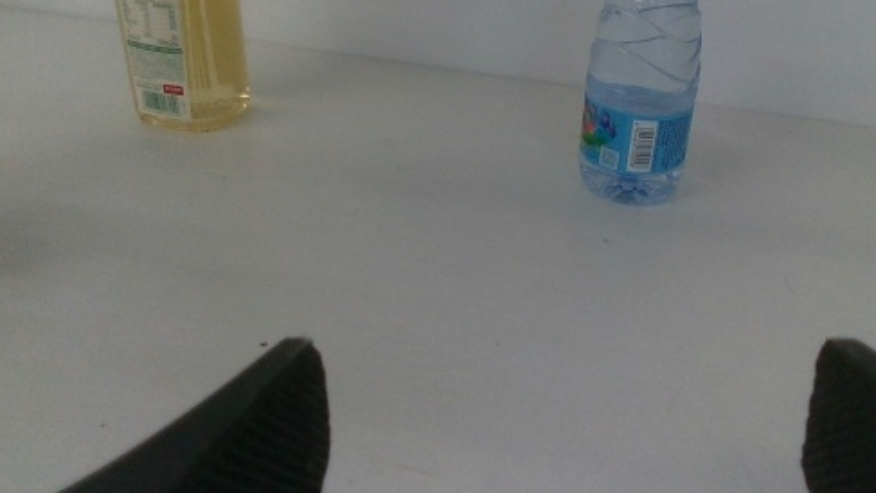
How far to go forward till I'm level with the yellow bottle?
[A] 1.39 m
[B] 2.65 m
[C] 0.73 m
[D] 0.39 m
[D] 0.39 m
How far do I shift left or right to line up with the yellow bottle?
[A] 0.22 m left
[B] 0.22 m right
[A] 0.22 m left
